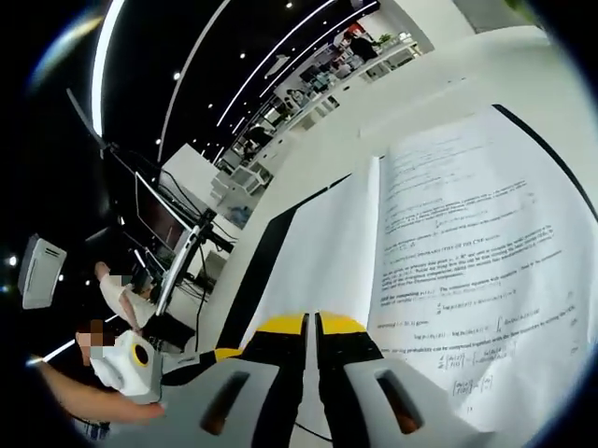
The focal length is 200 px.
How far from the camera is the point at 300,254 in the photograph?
259 millimetres

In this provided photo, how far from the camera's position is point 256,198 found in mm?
3313

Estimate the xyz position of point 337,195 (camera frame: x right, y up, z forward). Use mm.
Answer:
(44, 47, 277)

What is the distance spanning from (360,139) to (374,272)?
12.25 inches

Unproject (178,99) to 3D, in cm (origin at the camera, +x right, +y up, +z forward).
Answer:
(-237.2, 239.2, 248.0)

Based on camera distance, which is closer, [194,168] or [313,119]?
[313,119]

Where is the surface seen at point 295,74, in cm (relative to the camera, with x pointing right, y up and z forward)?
(-31.9, 436.3, 431.6)

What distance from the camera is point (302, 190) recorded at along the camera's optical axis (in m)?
0.42

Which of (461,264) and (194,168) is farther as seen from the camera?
(194,168)

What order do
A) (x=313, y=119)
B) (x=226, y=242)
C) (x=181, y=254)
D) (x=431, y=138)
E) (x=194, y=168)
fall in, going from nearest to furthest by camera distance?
1. (x=431, y=138)
2. (x=181, y=254)
3. (x=226, y=242)
4. (x=313, y=119)
5. (x=194, y=168)

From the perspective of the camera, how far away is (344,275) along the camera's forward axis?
0.557 ft

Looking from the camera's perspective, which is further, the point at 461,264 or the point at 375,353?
the point at 461,264

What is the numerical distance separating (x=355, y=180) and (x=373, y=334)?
0.656 ft

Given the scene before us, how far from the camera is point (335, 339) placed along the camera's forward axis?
78 millimetres

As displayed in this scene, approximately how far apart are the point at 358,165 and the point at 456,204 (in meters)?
0.20

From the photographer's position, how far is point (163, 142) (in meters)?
2.96

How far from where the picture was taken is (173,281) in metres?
0.39

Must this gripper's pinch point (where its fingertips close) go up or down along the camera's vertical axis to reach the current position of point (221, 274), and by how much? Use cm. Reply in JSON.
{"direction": "down", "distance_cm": 7.2}

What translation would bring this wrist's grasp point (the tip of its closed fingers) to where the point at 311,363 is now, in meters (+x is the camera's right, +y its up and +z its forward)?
(0.000, -0.048, 0.008)

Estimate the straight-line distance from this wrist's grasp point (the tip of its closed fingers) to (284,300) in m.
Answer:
0.10

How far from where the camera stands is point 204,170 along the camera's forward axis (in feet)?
12.95

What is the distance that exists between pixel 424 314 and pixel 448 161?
0.14 m

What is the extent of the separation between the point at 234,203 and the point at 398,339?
3.89 m

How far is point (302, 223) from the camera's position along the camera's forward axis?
0.32 m

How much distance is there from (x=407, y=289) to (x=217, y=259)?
200.1 centimetres

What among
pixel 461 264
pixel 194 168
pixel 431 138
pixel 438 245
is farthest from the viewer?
pixel 194 168

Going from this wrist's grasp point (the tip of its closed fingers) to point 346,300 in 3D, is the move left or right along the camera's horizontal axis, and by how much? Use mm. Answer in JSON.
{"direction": "right", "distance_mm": 28}
